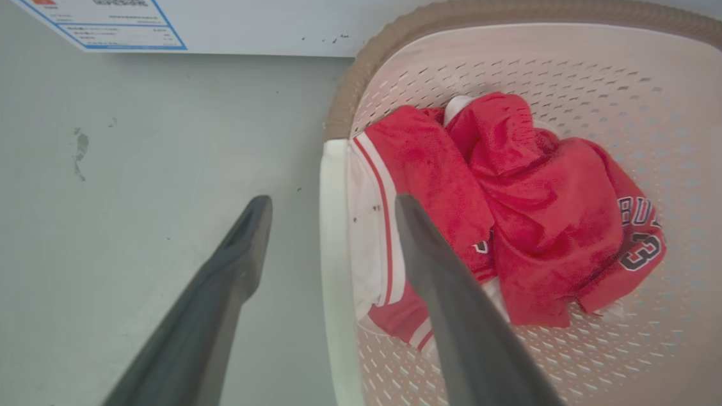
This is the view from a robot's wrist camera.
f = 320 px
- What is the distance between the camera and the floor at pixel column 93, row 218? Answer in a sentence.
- The floor at pixel column 93, row 218 sits about 23cm away.
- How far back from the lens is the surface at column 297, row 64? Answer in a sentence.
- I'd estimate 26cm.
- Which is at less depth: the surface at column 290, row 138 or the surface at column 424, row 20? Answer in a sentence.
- The surface at column 424, row 20 is nearer the lens.
